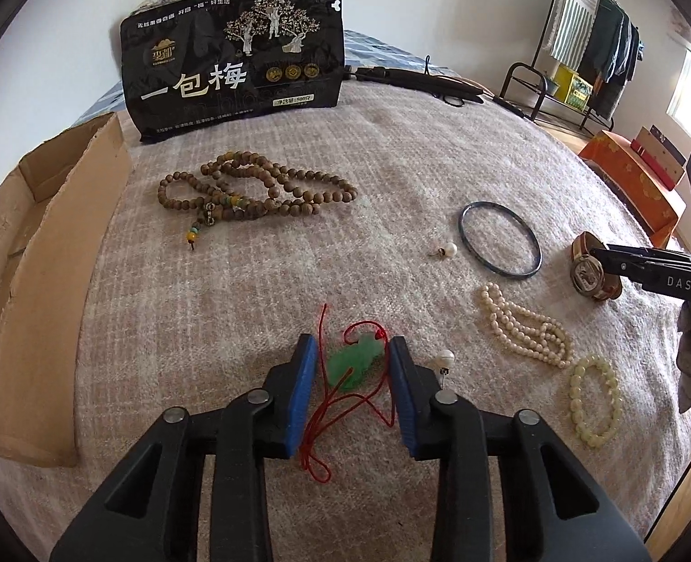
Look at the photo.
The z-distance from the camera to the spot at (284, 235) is 16.0 cm.
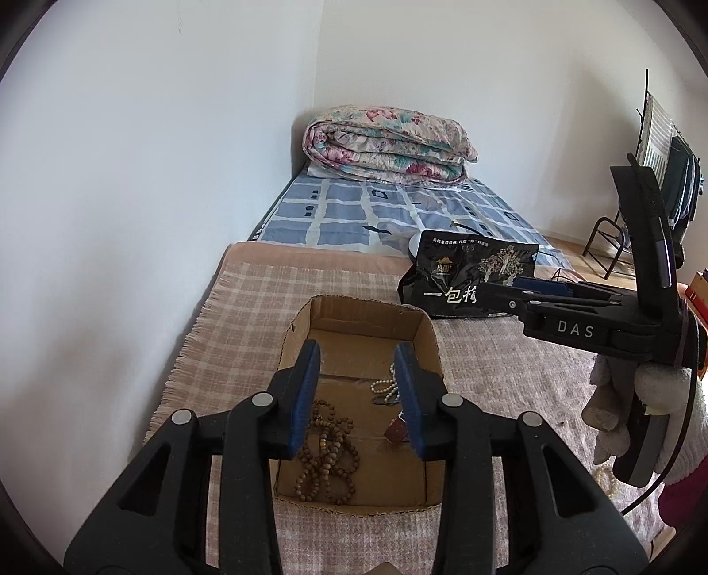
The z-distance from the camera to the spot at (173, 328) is 33.4 cm.
